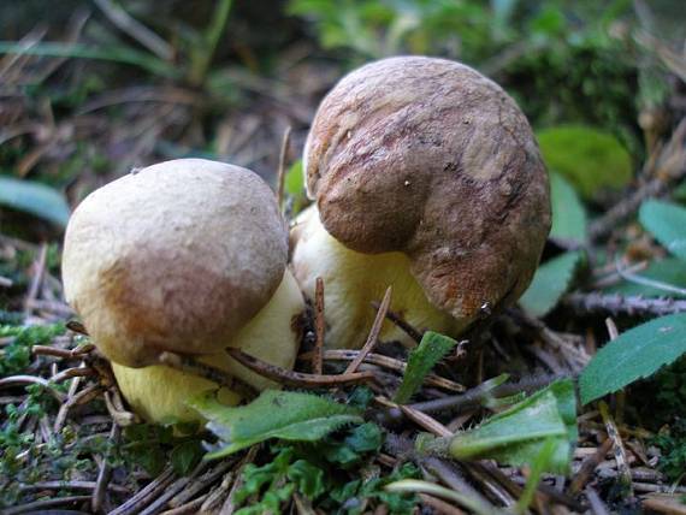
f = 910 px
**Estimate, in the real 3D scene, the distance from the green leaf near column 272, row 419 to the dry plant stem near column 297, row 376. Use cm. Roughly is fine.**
Around 2 cm

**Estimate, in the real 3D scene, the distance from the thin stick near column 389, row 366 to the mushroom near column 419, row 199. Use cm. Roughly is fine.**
Around 4 cm

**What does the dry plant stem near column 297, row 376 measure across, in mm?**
Around 3 mm

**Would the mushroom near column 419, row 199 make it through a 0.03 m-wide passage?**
No

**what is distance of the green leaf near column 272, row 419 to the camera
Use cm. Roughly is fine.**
Around 19 cm

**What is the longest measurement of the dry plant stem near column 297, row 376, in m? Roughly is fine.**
Around 0.03 m

